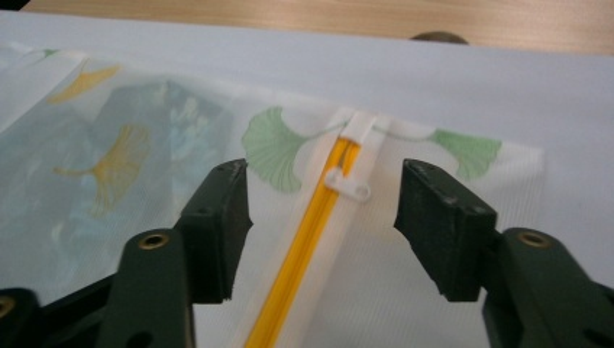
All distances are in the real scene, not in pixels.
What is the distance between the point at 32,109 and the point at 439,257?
299mm

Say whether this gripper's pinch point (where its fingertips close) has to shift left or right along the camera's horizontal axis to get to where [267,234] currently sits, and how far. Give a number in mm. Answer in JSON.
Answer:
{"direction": "left", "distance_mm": 28}

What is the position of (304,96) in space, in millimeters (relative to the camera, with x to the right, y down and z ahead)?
(-1, -47, 191)

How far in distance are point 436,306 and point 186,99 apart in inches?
7.38

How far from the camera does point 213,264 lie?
2.81 inches

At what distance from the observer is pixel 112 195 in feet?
0.57

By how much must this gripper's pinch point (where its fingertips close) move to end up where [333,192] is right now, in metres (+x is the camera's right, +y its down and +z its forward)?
(0.005, 0.002, 0.042)

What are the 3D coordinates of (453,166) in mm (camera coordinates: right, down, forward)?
(69, -4, 146)

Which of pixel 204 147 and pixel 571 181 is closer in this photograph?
pixel 571 181

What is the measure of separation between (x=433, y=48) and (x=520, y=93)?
0.180ft

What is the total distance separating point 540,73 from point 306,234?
14.4 centimetres

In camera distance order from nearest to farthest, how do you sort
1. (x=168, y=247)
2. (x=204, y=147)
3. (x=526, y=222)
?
(x=168, y=247) < (x=526, y=222) < (x=204, y=147)

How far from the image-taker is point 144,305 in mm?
52

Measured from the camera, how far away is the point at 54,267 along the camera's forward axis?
15.7cm

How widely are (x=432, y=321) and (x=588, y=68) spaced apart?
145 millimetres

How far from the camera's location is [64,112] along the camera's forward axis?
22.8 cm

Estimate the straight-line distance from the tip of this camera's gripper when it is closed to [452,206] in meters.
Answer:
0.05

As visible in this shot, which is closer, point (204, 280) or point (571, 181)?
point (204, 280)

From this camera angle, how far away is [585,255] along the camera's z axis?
0.384ft

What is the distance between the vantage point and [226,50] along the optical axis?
23.5 centimetres

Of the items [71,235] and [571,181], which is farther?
[71,235]

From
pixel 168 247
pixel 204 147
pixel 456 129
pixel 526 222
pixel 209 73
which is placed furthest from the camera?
pixel 209 73

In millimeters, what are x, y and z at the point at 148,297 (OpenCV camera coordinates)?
(-27, 21, 53)

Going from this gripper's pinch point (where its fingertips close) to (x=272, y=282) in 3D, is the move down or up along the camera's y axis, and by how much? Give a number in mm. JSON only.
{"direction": "down", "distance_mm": 42}

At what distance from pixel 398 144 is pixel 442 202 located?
8.5 centimetres

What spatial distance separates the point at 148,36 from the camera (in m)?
0.27

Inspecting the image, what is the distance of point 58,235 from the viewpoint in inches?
6.49
